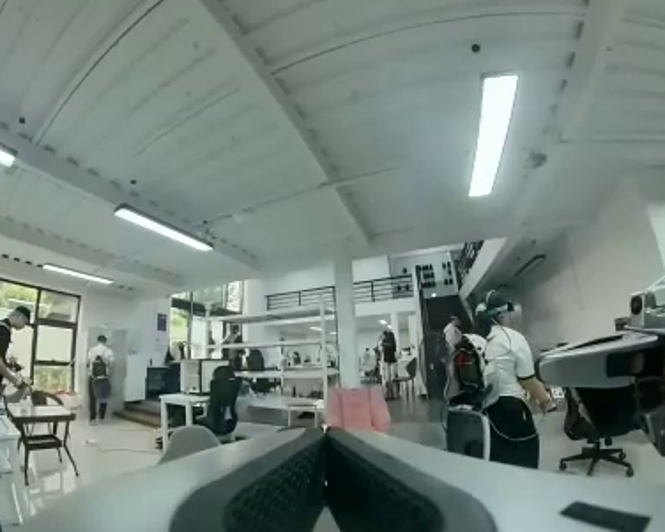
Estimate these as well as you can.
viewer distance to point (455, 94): 1.67 m
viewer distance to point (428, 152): 2.26 m
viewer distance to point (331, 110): 1.83 m
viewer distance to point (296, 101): 1.74 m
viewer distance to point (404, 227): 3.60 m
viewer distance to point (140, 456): 2.34 m
